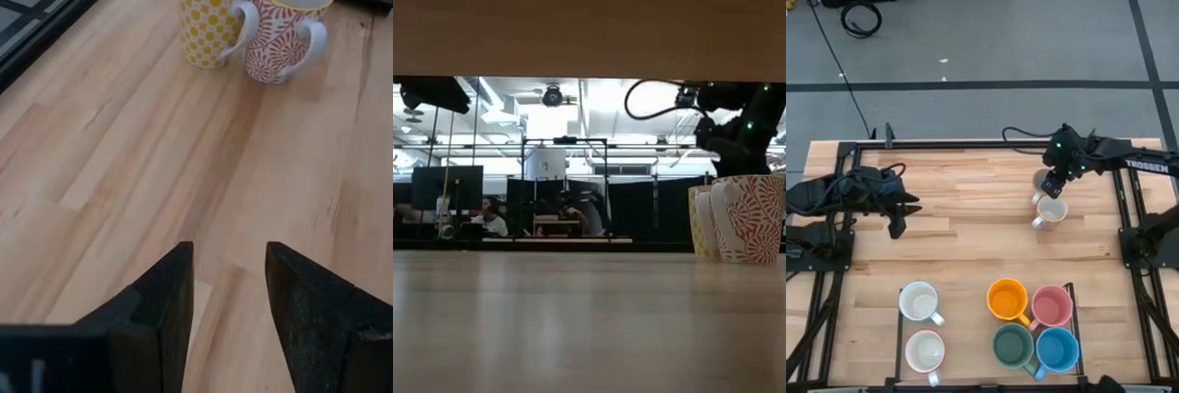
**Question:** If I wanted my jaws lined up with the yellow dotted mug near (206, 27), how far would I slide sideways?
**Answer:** left: 0.8 centimeters

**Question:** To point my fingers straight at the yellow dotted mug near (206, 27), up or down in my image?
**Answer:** up

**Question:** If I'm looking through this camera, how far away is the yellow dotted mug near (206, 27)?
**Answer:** 40.0 centimeters

